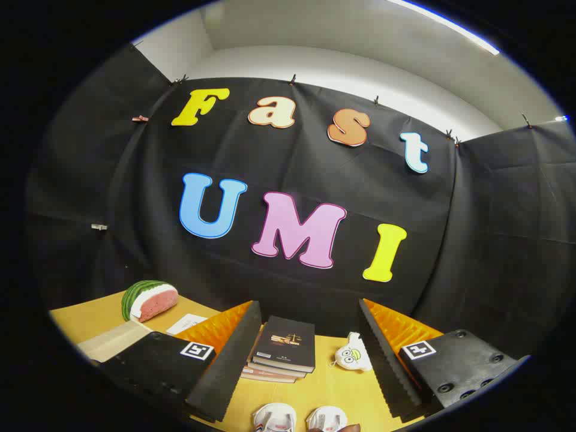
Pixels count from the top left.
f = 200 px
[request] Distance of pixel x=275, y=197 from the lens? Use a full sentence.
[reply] The camera is separated from pixel x=275, y=197 by 0.831 metres.
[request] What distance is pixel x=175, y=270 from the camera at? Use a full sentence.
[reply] From the look of it, pixel x=175, y=270 is 0.820 metres from the camera.
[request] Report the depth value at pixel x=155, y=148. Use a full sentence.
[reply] From the lens, pixel x=155, y=148 is about 0.861 metres away.
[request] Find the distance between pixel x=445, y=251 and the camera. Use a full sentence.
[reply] Pixel x=445, y=251 is at a depth of 0.805 metres.
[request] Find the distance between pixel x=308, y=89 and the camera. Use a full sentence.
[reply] From where the picture was taken, pixel x=308, y=89 is about 0.865 metres away.
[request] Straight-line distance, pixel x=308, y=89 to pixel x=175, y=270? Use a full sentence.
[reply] From pixel x=308, y=89 to pixel x=175, y=270 it is 1.277 metres.
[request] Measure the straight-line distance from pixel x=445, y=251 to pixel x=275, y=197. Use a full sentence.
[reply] In the real scene, pixel x=445, y=251 and pixel x=275, y=197 are separated by 0.959 metres, point to point.
